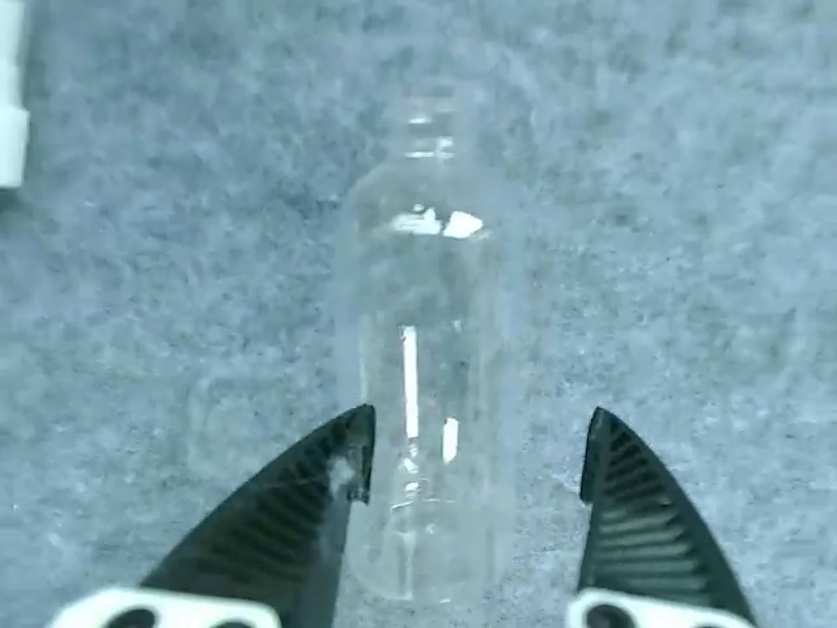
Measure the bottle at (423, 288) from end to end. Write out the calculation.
Real size ~ 14.2 cm
Edge pixels: (421, 92), (427, 602)
Apparent size = sqrt((427 - 421)**2 + (602 - 92)**2) = 510 px
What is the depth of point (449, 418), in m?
0.160
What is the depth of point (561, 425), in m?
0.163
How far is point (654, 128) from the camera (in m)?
0.143
